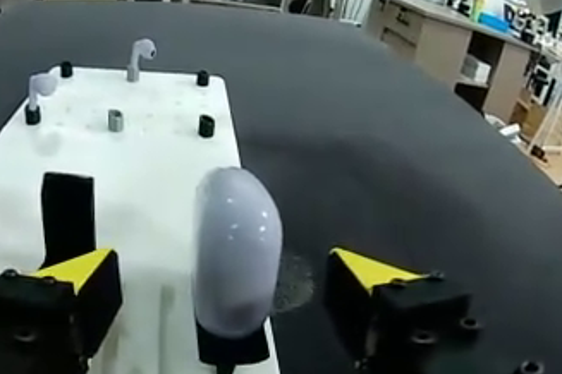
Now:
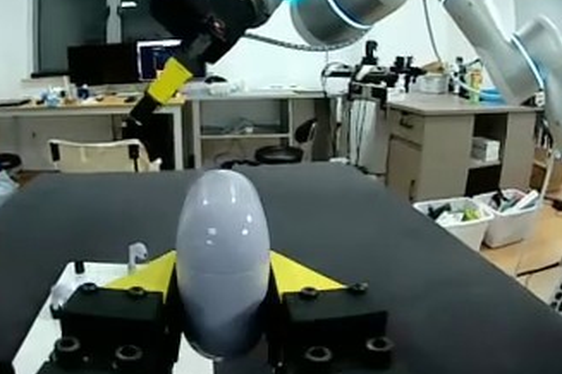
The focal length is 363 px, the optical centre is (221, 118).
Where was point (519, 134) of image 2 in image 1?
[511, 67]
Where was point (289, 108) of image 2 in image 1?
out of view
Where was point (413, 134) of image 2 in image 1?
[408, 32]
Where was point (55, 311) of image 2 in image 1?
[32, 113]
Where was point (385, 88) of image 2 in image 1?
out of view
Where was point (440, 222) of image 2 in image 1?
hidden
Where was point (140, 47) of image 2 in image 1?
out of view
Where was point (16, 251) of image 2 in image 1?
out of view
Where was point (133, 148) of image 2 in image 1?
out of view
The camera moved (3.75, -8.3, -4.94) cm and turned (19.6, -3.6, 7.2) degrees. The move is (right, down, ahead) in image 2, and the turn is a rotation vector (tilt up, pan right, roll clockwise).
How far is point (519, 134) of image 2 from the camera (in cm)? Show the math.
In image 1: (511, 67)
Lens distortion: too large to triangulate
Depth ~ 164.5 cm
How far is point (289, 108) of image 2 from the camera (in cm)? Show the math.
In image 1: out of view, so can't triangulate
Depth ~ 265.6 cm
